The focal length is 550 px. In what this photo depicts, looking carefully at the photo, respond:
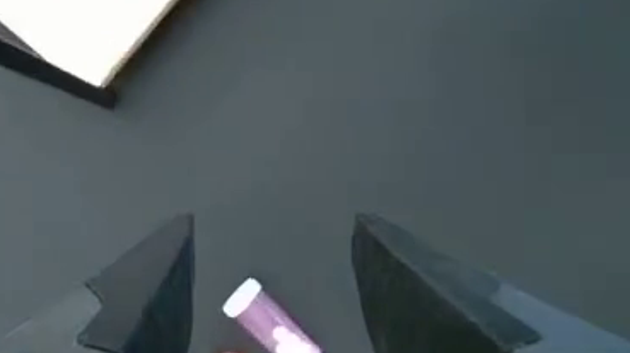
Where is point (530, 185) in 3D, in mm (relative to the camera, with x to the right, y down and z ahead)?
(135, 5, 379)

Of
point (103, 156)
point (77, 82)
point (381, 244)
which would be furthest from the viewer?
point (103, 156)

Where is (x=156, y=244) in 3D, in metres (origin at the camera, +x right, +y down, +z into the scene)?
(-0.025, 0.011, 0.084)

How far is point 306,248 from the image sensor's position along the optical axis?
1.188ft

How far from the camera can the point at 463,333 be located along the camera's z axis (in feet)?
0.230

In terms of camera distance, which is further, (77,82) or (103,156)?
(103,156)

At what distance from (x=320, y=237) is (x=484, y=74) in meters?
0.151

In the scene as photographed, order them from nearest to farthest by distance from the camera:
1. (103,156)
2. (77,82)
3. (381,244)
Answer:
(381,244) → (77,82) → (103,156)

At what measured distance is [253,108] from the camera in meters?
0.360

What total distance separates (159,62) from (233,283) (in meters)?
0.153

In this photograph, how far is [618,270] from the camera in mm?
384

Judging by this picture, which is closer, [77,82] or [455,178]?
[77,82]

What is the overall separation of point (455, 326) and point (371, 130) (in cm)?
30.1

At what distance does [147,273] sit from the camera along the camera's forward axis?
73mm

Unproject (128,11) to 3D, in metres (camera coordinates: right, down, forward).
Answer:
(-0.109, -0.097, 0.307)

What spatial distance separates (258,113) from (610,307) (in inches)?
9.93

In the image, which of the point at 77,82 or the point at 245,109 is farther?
the point at 245,109

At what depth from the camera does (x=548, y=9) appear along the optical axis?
38.4 cm

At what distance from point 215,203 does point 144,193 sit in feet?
0.156

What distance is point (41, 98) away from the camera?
0.344m

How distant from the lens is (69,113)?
0.346 metres

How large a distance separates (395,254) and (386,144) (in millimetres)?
286

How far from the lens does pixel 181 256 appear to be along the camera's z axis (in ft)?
0.263
